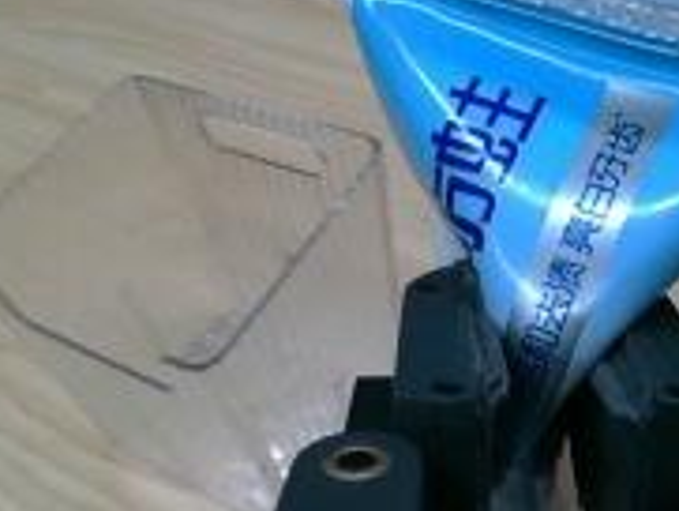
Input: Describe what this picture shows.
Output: A black gripper holds a blue tube with dark blue Chinese lettering above a light wood-grain surface, next to a clear, ribbed plastic bin.
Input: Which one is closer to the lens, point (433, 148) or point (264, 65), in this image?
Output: I'd say point (433, 148).
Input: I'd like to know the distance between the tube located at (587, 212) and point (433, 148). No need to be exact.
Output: Around 2 cm, point to point.
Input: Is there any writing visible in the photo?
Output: Yes, there is writing visible.
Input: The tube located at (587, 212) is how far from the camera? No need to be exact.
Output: Estimated at 8 cm.
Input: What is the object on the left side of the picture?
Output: It is a clear plastic bin with a handle cutout.
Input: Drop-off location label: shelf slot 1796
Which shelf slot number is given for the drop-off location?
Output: The drop-off location is shelf slot 1796.
